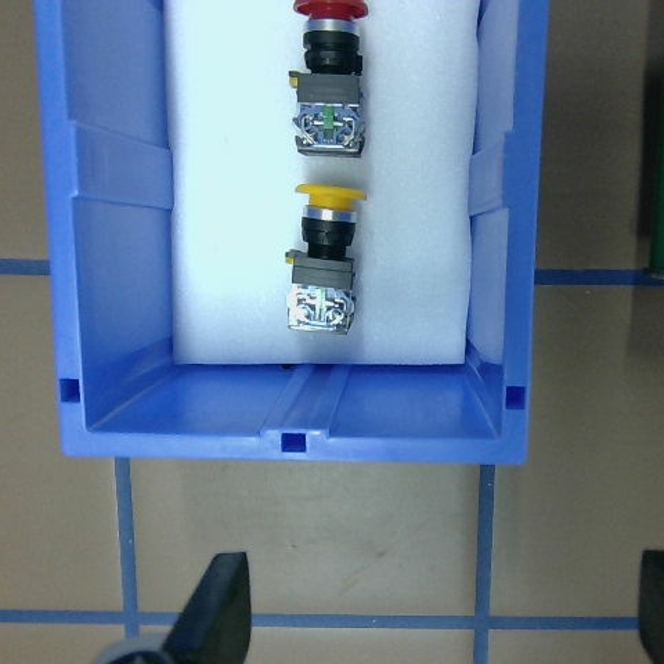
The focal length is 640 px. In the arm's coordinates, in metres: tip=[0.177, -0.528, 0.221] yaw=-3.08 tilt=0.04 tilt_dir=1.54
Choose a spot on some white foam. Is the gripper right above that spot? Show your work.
White foam: pixel (233, 49)
Going straight down, the gripper lands at: (426, 401)
Error right in the picture ≈ -0.105 m
Error up in the picture ≈ 0.186 m
Picture right, in the arm's axes = (cos(yaw), sin(yaw)) = (cos(-3.08), sin(-3.08)) = (-0.998, -0.062)
Picture up, in the arm's axes = (-sin(yaw), cos(yaw)) = (0.062, -0.998)
Move = error right × picture right + error up × picture up = -0.105 × (-0.998, -0.062) + 0.186 × (0.062, -0.998) = (0.116, -0.179) m
New position = tip + move = (0.177, -0.528) + (0.116, -0.179) = (0.293, -0.707) m
Length of the move = √(0.116² + (-0.179)²) = 0.213 m
Lined up (within 0.02 m)? 0.213 ≥ 0.02, so no
